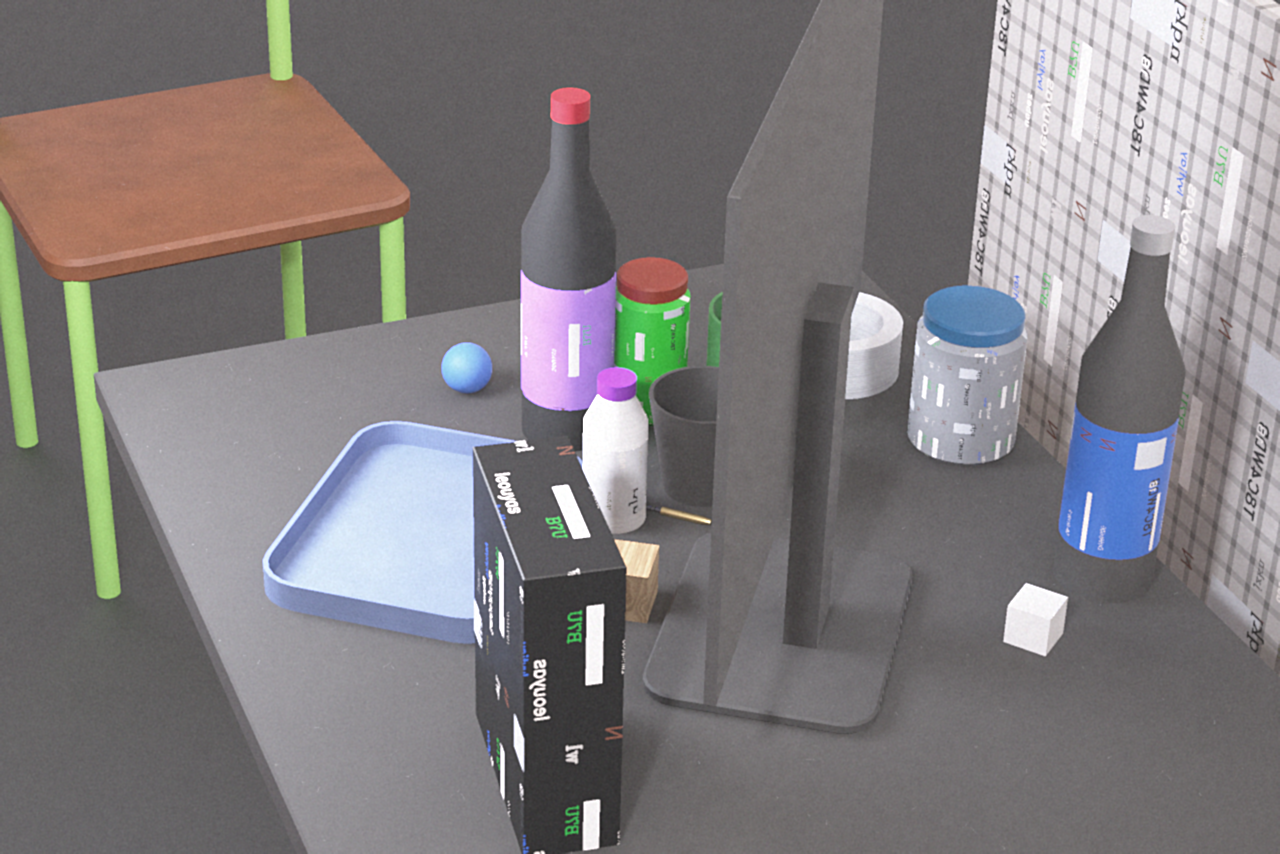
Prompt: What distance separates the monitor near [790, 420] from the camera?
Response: 1.70 metres

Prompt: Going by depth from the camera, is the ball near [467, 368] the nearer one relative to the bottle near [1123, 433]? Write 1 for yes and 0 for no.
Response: 0

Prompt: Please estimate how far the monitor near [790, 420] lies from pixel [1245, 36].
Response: 0.57 metres

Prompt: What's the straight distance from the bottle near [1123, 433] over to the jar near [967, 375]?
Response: 0.21 metres

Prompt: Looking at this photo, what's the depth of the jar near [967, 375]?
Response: 2.01 metres

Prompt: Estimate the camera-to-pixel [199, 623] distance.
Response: 1.87 metres

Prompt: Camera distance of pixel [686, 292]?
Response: 2.06 metres

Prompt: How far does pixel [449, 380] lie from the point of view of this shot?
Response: 2.12 metres

